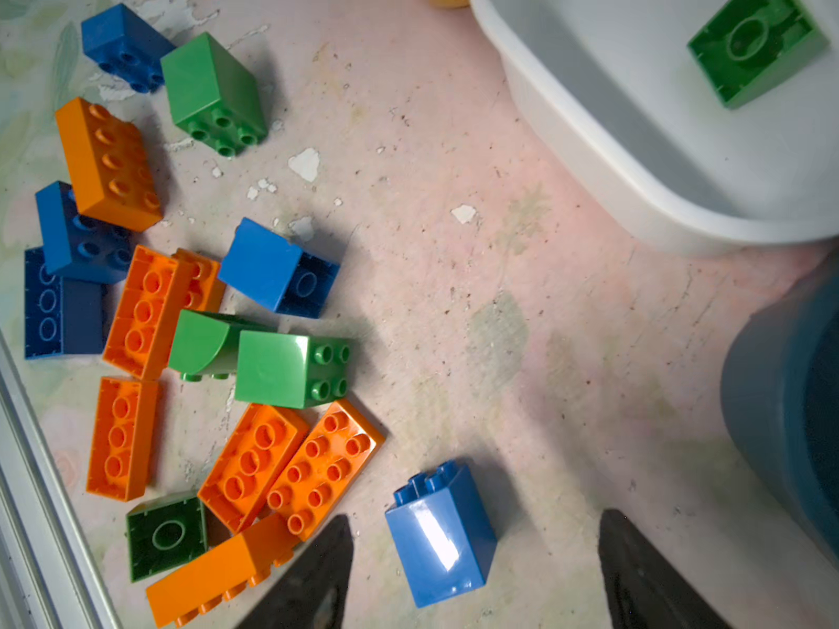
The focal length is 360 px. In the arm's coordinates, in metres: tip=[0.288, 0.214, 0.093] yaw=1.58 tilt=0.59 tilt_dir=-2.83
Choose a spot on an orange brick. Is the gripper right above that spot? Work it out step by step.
Orange brick: at (220, 572)
Going straight down, the gripper lands at: (500, 452)
Error right in the picture ≈ -0.129 m
Error up in the picture ≈ -0.050 m
Picture right, in the arm's axes = (cos(yaw), sin(yaw)) = (cos(1.58), sin(1.58)) = (-0.009, 1.000)
Picture up, in the arm's axes = (-sin(yaw), cos(yaw)) = (-1.000, -0.009)
Move = error right * picture right + error up * picture up = -0.129 * (-0.009, 1.000) + (-0.050) * (-1.000, -0.009) = (0.051, -0.129) m
New position = tip + move = (0.288, 0.214) + (0.051, -0.129) = (0.339, 0.085) m
Length of the move = sqrt(0.051^2 + (-0.129)^2) = 0.139 m
Lined up (within 0.02 m)? 0.139 >= 0.02, so no
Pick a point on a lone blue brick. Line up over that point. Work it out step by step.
Lone blue brick: at (442, 536)
Going straight down, the gripper lands at: (500, 452)
Error right in the picture ≈ -0.021 m
Error up in the picture ≈ -0.025 m
Picture right, in the arm's axes = (cos(yaw), sin(yaw)) = (cos(1.58), sin(1.58)) = (-0.009, 1.000)
Picture up, in the arm's axes = (-sin(yaw), cos(yaw)) = (-1.000, -0.009)
Move = error right * picture right + error up * picture up = -0.021 * (-0.009, 1.000) + (-0.025) * (-1.000, -0.009) = (0.025, -0.021) m
New position = tip + move = (0.288, 0.214) + (0.025, -0.021) = (0.313, 0.193) m
Length of the move = sqrt(0.025^2 + (-0.021)^2) = 0.033 m
Already lined up (within 0.02 m)? 0.033 >= 0.02, so no
